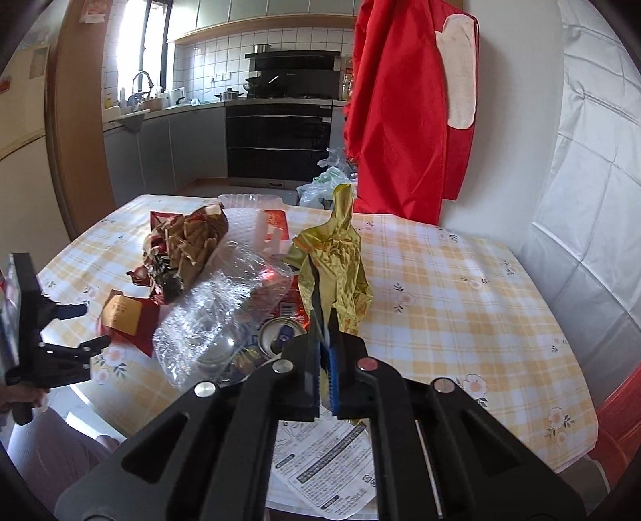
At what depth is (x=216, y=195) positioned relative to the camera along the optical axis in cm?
186.7

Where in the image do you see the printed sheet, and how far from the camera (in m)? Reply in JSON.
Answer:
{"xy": [325, 465], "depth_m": 0.155}

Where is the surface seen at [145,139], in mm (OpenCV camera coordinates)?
(-1203, -803, 1227)

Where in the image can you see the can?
[281, 335]

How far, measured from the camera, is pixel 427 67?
14.35 inches

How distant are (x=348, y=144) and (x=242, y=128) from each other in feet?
5.438

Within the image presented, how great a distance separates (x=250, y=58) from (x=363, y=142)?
7.299ft

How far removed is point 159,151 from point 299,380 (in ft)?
6.469

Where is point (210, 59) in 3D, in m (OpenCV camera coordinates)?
(-1.196, -2.145, 1.829)

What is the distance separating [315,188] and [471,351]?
3.552ft

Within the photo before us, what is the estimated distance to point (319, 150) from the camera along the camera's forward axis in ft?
6.022

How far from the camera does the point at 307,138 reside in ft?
5.876

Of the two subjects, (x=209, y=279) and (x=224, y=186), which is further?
(x=224, y=186)

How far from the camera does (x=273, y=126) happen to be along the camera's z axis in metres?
1.758

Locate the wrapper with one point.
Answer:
[341,261]

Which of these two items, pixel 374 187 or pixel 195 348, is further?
pixel 374 187

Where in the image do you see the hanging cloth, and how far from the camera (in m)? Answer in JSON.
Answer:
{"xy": [401, 120], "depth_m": 0.452}

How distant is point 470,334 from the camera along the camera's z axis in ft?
1.022

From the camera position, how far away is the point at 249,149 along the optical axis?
1.894 metres

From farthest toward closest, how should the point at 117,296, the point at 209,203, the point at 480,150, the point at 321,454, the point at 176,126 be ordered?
1. the point at 176,126
2. the point at 209,203
3. the point at 480,150
4. the point at 117,296
5. the point at 321,454

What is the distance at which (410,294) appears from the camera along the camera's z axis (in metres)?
0.380
